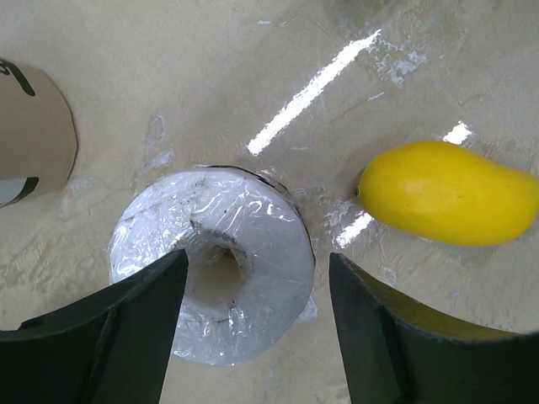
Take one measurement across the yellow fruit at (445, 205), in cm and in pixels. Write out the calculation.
Real span: about 6.0 cm
Edges: (434, 239), (464, 148)
Span in pixels = sqrt((464 - 434)^2 + (239 - 148)^2) = 96 px
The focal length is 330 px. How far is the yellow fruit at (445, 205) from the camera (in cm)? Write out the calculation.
Distance = focal length * real span / span in pixels = 330 * 6.0 / 96 = 20.6 cm
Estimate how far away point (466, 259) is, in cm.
25.3
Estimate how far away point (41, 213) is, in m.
0.27
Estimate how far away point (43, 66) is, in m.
0.26
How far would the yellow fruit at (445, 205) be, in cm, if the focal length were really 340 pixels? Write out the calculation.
Distance = focal length * real span / span in pixels = 340 * 6.0 / 96 = 21.2 cm
